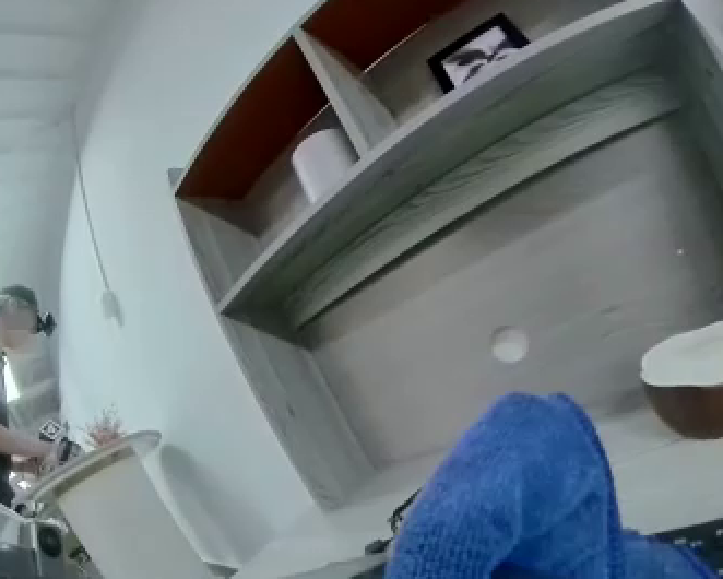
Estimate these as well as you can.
what depth is the cloth at pixel <468, 560> at
Give it in cm.
5.4cm

Please tell me the depth of the surface at <368, 451> as seen from the camera. Give it in cm.
52.2cm

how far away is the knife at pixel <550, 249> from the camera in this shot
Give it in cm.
Not in the image

